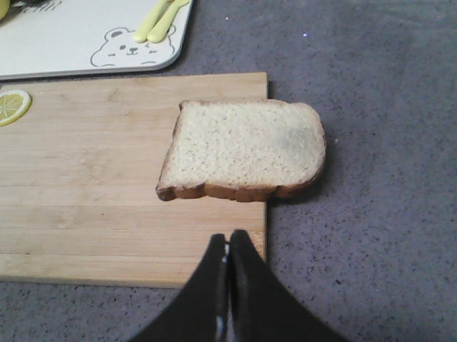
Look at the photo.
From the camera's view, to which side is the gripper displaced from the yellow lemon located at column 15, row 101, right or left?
right

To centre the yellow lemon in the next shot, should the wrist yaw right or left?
left

